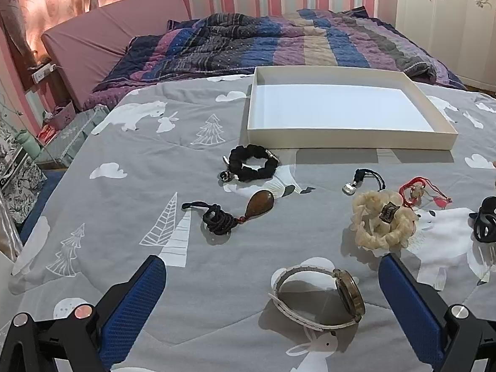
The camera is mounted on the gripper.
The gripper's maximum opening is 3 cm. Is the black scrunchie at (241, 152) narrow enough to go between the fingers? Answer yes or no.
No.
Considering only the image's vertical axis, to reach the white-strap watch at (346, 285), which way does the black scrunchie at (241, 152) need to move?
Down.
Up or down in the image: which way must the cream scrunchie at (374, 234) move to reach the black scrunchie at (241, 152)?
Up.
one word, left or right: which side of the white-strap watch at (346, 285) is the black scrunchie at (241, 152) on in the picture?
Left.
